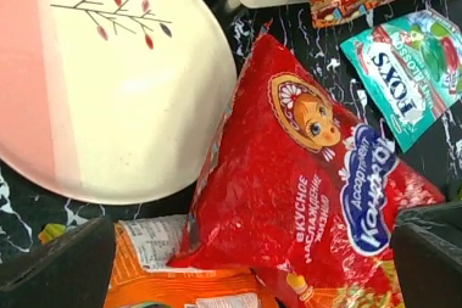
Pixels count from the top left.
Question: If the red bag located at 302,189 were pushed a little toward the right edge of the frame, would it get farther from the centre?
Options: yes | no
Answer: yes

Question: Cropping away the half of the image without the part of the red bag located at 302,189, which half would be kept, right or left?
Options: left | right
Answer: right

